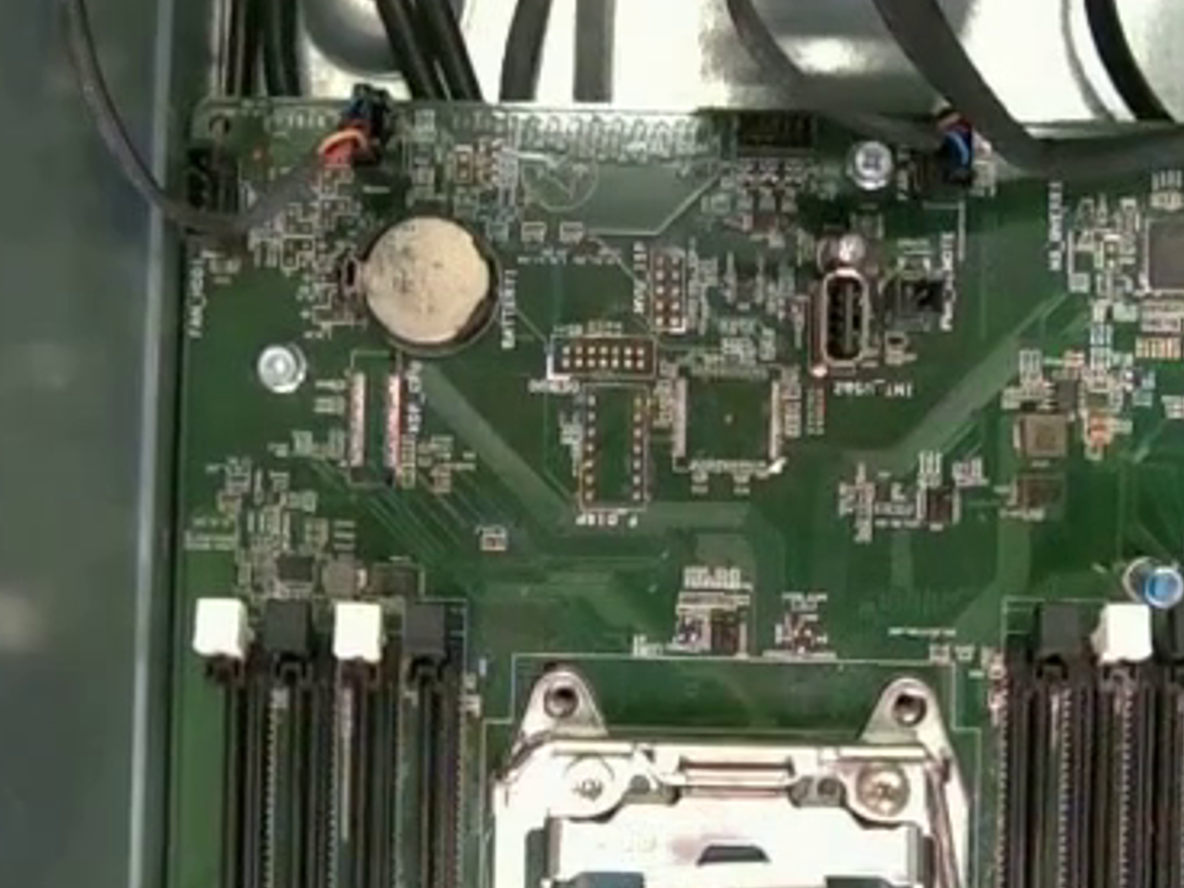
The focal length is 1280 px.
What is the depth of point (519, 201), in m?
0.21
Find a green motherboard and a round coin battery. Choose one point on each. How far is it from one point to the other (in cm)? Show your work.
Green motherboard: pixel (703, 316), depth ≈ 20.9 cm
Round coin battery: pixel (423, 275), depth ≈ 20.2 cm
Gap in the image plane ≈ 4.5 cm
Depth gap = 20.9 - 20.2 = 0.7 cm
Total distance = √(gap in the image plane² + depth gap²) = √(4.5² + 0.7²) = 4.6 cm
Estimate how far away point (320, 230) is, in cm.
20.8
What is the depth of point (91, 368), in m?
0.18
